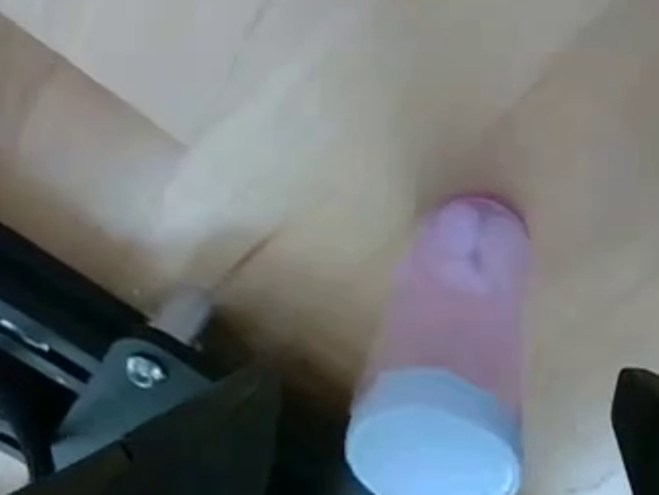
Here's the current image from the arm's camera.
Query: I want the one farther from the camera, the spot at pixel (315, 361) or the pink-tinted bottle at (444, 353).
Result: That's the spot at pixel (315, 361).
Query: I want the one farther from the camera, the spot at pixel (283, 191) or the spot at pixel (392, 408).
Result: That's the spot at pixel (283, 191).
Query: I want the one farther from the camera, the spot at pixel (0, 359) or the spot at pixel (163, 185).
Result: That's the spot at pixel (0, 359).
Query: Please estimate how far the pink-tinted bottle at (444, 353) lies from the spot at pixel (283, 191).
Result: approx 6.7 cm
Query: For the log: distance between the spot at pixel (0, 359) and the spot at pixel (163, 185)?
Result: It's about 9.5 cm.
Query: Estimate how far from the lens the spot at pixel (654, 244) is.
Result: I'd say 12.9 cm.
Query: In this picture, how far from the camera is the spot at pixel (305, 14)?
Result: Close to 12.5 cm.
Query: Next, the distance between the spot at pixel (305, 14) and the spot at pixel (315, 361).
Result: About 9.7 cm apart.
